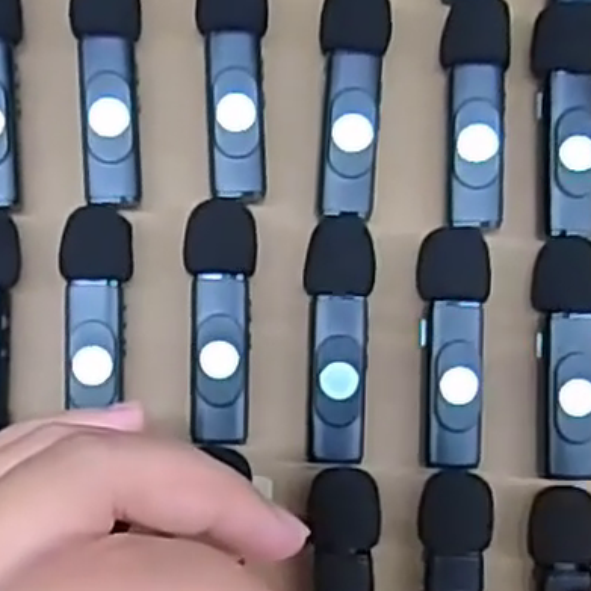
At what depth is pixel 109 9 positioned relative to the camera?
0.889 ft

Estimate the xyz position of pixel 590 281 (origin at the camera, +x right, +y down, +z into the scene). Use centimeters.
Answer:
(8.0, -0.3, 27.8)

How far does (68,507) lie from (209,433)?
9.2cm

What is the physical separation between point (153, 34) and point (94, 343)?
0.301 feet

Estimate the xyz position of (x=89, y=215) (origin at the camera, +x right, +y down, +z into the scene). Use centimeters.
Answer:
(-5.5, -2.1, 26.4)

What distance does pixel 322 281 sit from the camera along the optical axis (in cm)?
27.0

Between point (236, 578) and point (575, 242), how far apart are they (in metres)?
0.15

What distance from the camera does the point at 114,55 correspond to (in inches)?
10.56

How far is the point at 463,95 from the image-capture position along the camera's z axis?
0.28 meters

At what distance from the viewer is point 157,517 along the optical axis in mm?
181

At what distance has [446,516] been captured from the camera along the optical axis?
0.875 ft

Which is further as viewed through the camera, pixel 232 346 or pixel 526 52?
pixel 526 52

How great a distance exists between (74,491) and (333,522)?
10.6cm

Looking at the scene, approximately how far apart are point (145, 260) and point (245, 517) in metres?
0.11

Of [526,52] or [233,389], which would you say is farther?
[526,52]

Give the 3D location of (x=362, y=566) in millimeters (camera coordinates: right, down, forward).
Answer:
(17, 72, 261)

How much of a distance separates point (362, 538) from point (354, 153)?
10.3 centimetres

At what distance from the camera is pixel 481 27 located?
28.3 centimetres

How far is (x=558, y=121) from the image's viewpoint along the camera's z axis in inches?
10.95

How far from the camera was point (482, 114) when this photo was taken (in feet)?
0.91
